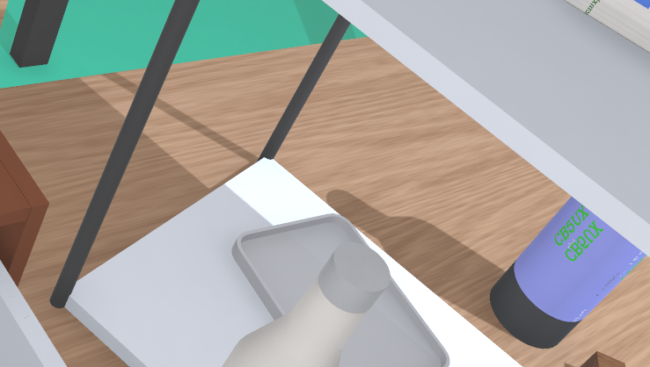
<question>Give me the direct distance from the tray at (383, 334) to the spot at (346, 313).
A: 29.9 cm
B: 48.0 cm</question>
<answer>A</answer>
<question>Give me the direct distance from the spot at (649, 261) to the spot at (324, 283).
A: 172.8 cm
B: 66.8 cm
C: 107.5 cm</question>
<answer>B</answer>
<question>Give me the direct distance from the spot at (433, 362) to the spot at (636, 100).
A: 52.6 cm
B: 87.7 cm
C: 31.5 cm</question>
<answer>C</answer>
